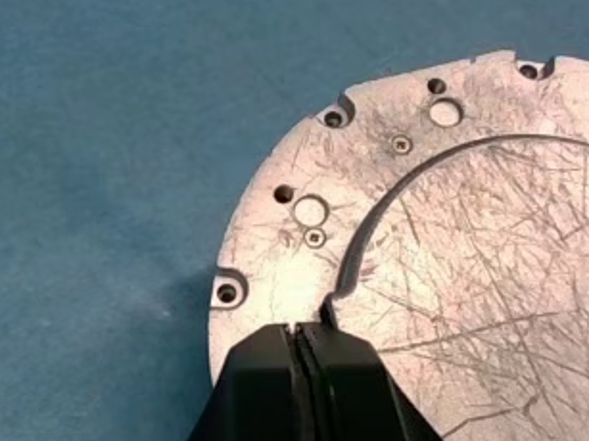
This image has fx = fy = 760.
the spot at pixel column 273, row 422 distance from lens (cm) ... 7
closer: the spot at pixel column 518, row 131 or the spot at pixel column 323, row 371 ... spot at pixel column 323, row 371
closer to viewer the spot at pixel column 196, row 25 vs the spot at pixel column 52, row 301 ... spot at pixel column 52, row 301
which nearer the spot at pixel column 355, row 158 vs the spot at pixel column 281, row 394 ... spot at pixel column 281, row 394
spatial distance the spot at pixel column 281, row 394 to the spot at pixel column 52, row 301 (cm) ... 8
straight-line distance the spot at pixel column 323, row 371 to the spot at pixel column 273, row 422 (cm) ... 1
